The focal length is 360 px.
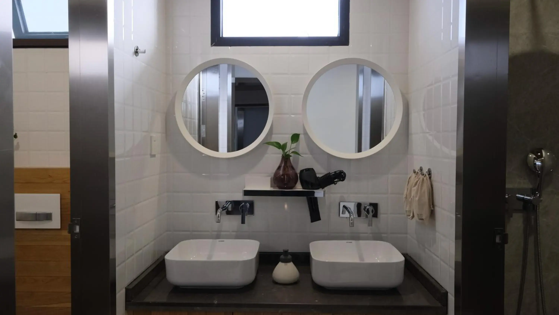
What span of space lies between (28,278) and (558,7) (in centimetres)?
260

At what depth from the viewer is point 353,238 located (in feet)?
5.96

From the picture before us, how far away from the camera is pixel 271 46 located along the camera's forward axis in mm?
1821

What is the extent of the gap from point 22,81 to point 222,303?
1.53 m

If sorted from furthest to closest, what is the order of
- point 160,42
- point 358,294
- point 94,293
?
point 160,42
point 358,294
point 94,293

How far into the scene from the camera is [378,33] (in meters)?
1.80

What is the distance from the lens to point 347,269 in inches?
55.9

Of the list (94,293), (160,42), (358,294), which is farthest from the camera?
(160,42)

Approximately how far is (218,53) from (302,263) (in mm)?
1132

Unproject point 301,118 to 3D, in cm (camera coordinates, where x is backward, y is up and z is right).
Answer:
(-182, 20, 11)

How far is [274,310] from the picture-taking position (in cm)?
136

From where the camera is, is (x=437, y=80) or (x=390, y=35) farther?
(x=390, y=35)

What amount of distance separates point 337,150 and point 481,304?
2.88 ft

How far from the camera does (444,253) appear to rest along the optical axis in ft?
4.42

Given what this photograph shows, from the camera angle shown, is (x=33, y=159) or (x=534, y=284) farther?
(x=33, y=159)

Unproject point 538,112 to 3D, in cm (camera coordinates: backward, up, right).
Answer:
(-132, 16, 95)

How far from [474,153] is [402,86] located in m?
0.66

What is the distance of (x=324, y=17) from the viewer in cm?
183

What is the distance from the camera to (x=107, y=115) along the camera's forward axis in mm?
1209

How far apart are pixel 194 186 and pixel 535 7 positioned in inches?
63.7

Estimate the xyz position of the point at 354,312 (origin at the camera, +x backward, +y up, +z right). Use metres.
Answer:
(-1.36, -0.58, 0.28)

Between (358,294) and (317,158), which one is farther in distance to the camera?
(317,158)

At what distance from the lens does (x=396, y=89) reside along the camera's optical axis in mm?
1769
